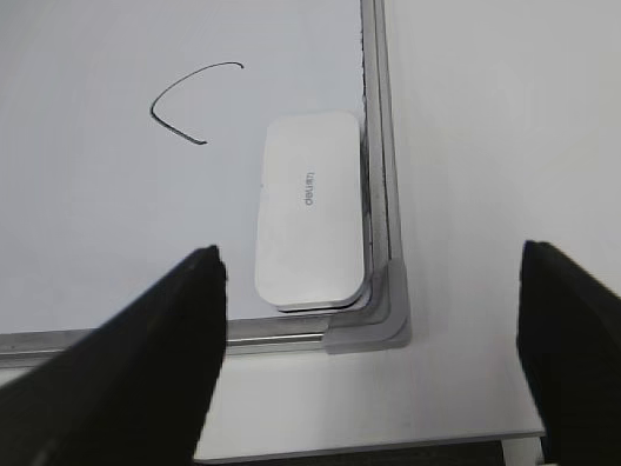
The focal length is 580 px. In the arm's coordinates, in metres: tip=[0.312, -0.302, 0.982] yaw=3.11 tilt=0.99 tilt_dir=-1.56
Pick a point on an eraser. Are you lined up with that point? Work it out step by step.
Eraser: pixel (311, 211)
Spot straight below the gripper: (387, 428)
Gap right in the picture ≈ -0.042 m
Gap up in the picture ≈ 0.112 m
Picture right, in the arm's axes = (cos(yaw), sin(yaw)) = (cos(3.11), sin(3.11)) = (-1.000, 0.032)
Picture up, in the arm's axes = (-sin(yaw), cos(yaw)) = (-0.032, -1.000)
Move = gap right * picture right + gap up * picture up = -0.042 * (-1.000, 0.032) + 0.112 * (-0.032, -1.000) = (0.038, -0.113) m
New position = tip + move = (0.312, -0.302) + (0.038, -0.113) = (0.350, -0.415) m
Length of the move = sqrt(0.038^2 + (-0.113)^2) = 0.119 m
Lined up (within 0.02 m)? 0.119 >= 0.02, so no
